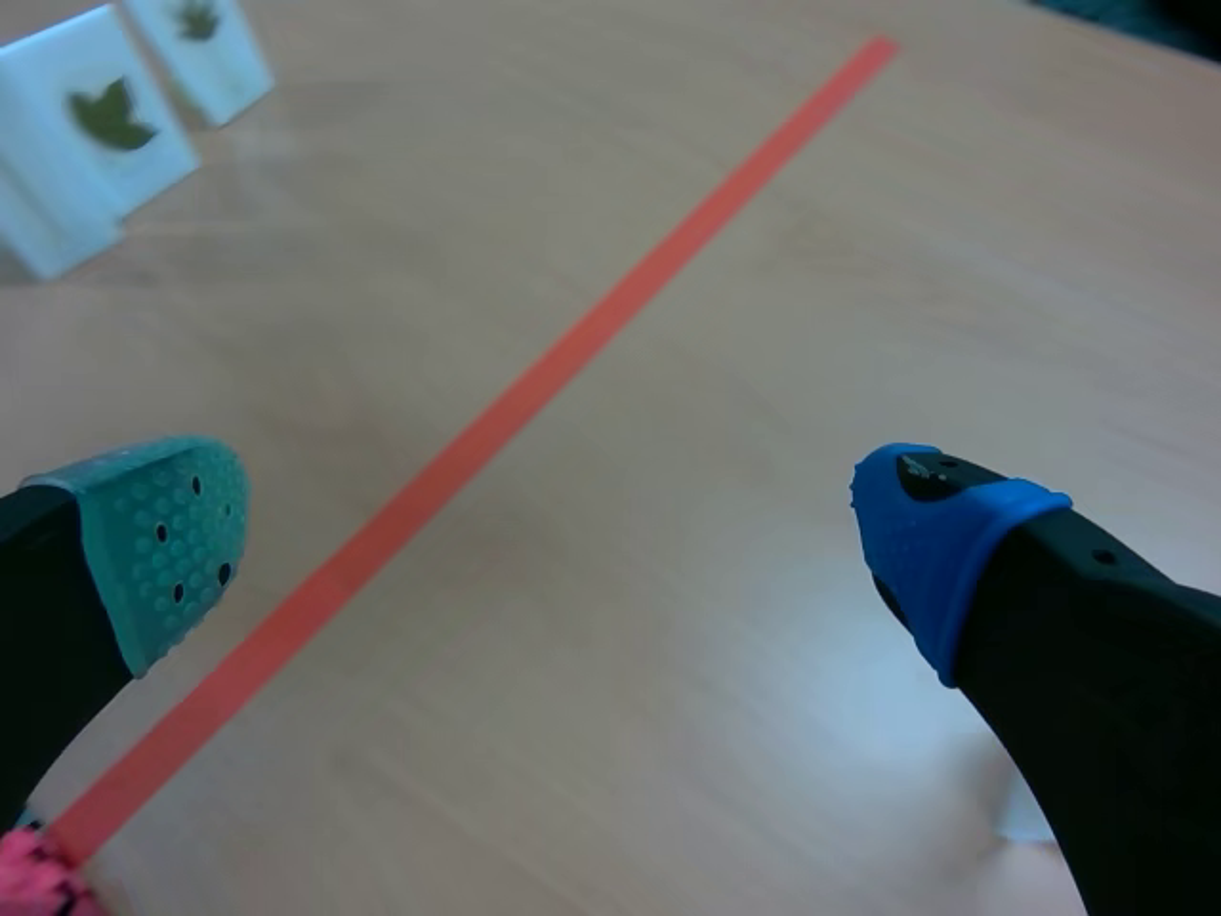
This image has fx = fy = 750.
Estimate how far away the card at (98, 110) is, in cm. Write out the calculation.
Physical size ~ 6.2 cm
Edge pixels: (46, 141), (151, 80)
Apparent size = sqrt((151 - 46)**2 + (141 - 80)**2) = 121 px
Depth = focal length * physical size / apparent size = 750 * 6.2 / 121 = 38.4 cm
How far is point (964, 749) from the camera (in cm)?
27.1
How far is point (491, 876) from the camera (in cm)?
25.3
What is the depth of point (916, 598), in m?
0.10
